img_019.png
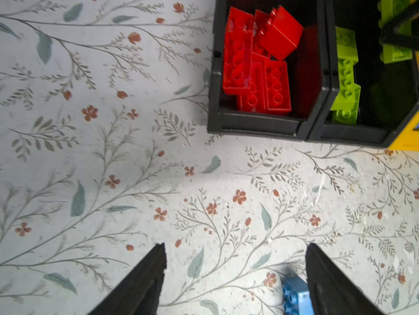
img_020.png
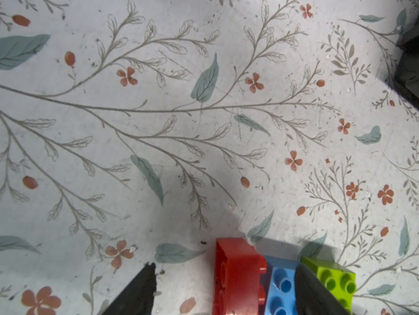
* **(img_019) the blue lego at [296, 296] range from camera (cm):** 19.3
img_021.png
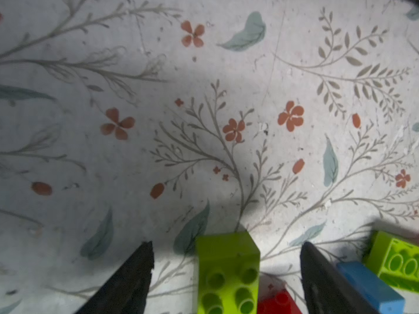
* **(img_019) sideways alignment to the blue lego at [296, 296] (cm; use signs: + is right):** 6.5
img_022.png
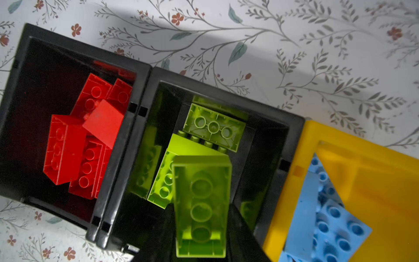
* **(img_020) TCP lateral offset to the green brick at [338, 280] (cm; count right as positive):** 7.8
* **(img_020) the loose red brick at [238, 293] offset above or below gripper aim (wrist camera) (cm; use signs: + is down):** 1.6
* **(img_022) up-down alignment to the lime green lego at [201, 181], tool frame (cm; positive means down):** -2.8
